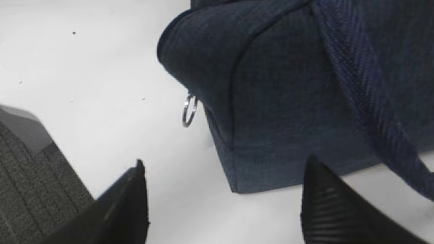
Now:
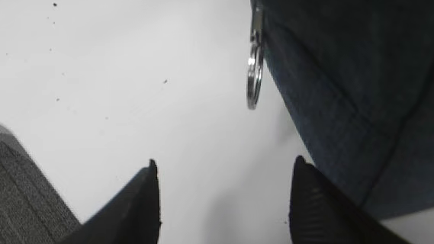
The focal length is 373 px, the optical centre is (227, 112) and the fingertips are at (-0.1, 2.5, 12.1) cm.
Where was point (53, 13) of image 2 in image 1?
[71, 38]
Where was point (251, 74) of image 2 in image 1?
[186, 110]
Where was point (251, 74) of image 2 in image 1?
[186, 110]
